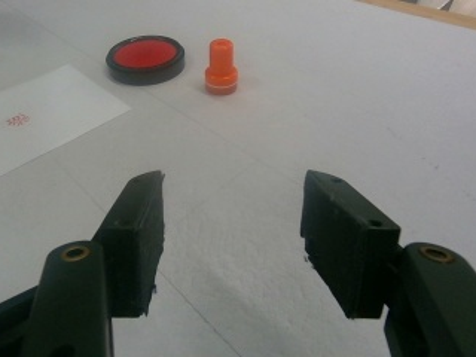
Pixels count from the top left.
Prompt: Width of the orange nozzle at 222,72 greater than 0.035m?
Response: Nope

